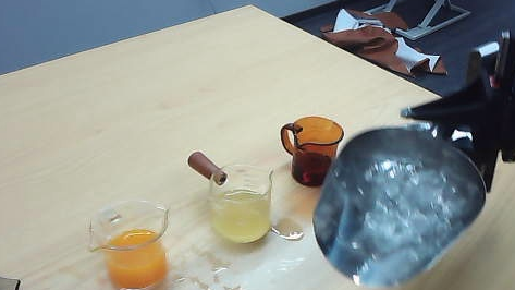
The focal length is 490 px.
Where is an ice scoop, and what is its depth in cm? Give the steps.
Pixel: (400, 203)
Opposite edges: (339, 153), (443, 252)
Apparent size = √((443 - 339)² + (252 - 153)²) = 144 px
True size ≈ 11.7 cm
Depth = focal length · true size / apparent size = 490 · 11.7 / 144 = 39.8 cm
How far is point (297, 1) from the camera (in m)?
2.88
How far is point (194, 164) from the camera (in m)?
0.52
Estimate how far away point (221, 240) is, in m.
0.50
